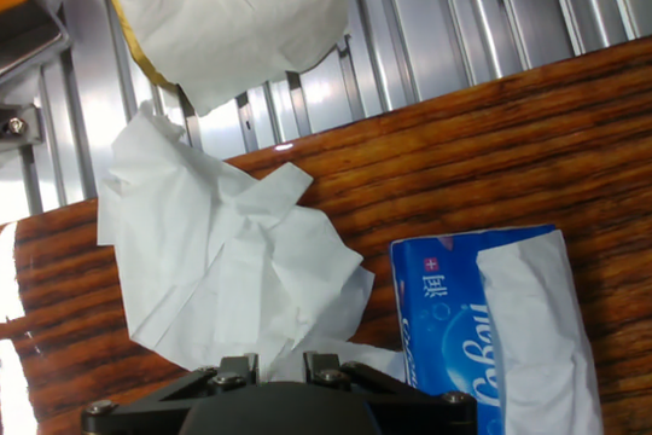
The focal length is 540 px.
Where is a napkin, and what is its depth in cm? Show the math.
Position in the image: (546, 373)
Edges: (495, 346), (585, 331)
Size in pixels = √((585 - 495)² + (346 - 331)²) = 91 px
Actual size ≈ 4.8 cm
Depth = focal length × actual size / size in pixels = 540 × 4.8 / 91 = 28.5 cm
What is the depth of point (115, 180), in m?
0.379
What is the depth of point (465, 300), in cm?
31.9
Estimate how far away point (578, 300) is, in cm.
36.6
